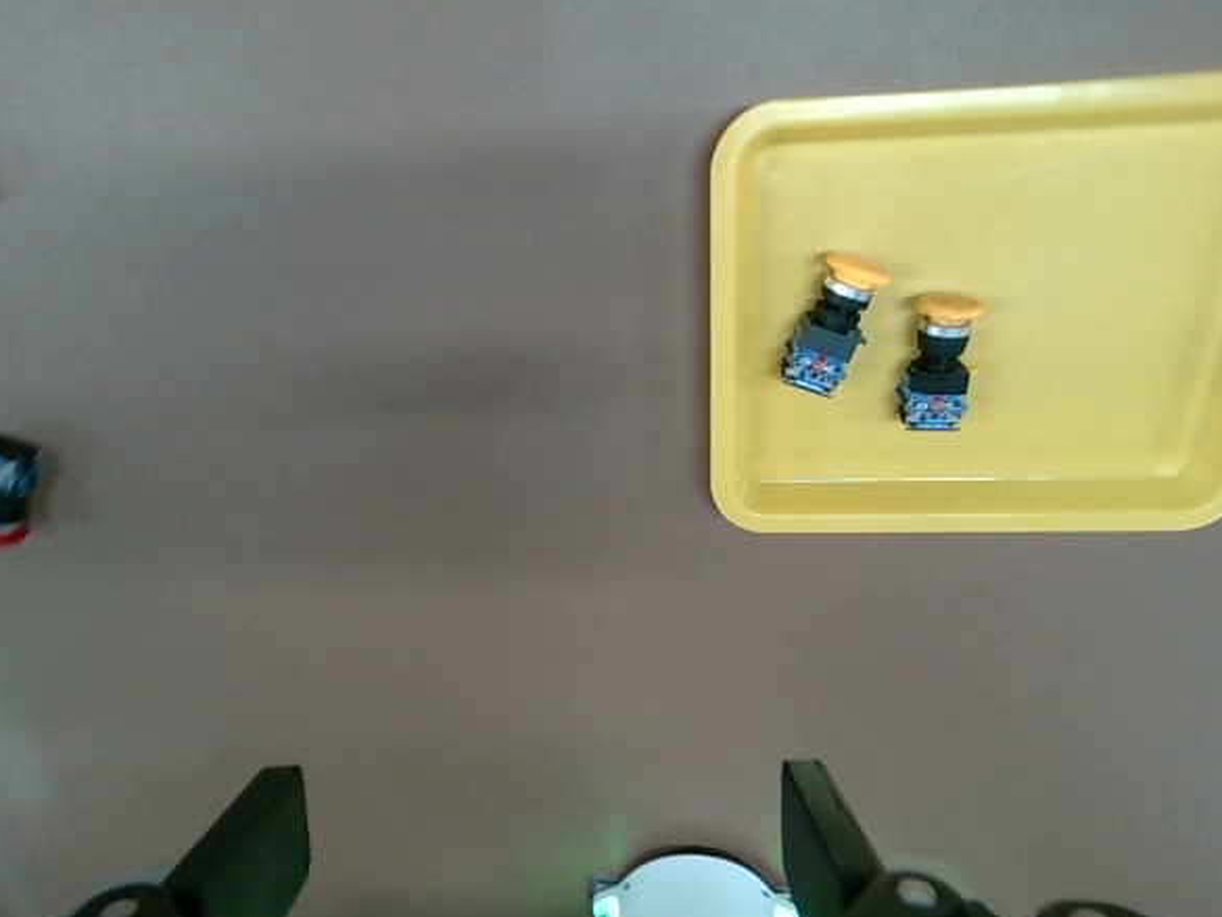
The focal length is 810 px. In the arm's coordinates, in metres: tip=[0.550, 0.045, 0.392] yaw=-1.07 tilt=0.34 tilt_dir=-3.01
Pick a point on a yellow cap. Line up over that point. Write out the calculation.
Yellow cap: at (851, 270)
Where the gripper would land: (651, 321)
Offset right in the picture ≈ 0.113 m
Offset up in the picture ≈ 0.038 m
Picture right, in the arm's axes = (cos(yaw), sin(yaw)) = (cos(-1.07), sin(-1.07)) = (0.480, -0.877)
Picture up, in the arm's axes = (-sin(yaw), cos(yaw)) = (0.877, 0.480)
Move = offset right · picture right + offset up · picture up = 0.113 · (0.480, -0.877) + 0.038 · (0.877, 0.480) = (0.088, -0.081) m
Goal = tip + move = (0.550, 0.045) + (0.088, -0.081) = (0.638, -0.036) m
Distance to move = √(0.088² + (-0.081)²) = 0.120 m
Lined up before the move (within 0.02 m)? 0.120 ≥ 0.02, so no
